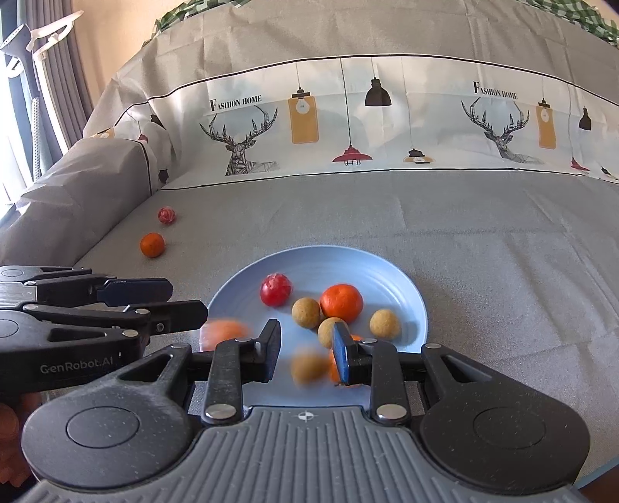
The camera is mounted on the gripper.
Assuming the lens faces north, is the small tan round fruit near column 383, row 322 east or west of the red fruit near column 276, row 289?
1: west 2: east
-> 2
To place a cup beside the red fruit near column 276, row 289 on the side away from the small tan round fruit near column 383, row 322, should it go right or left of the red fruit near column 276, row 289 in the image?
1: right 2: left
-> 2
